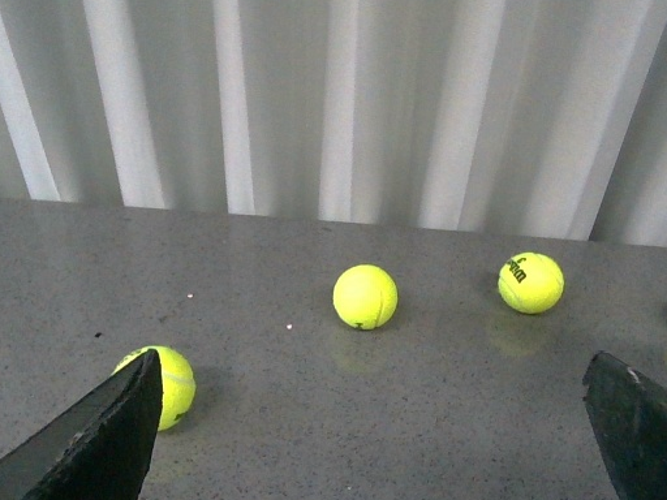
Find the depth of the point at (644, 400). About 84 mm.
Find the depth of the point at (345, 235). About 735 mm.
Find the depth of the point at (384, 100). About 672 mm.
Find the depth of the point at (283, 449). About 408 mm.
Find the depth of the point at (128, 449). About 84 mm.
Find the depth of the point at (489, 203). About 739 mm.
what depth is the point at (473, 422) at About 447 mm.
Straight-line distance, the point at (128, 449) to the point at (384, 100)? About 637 mm.
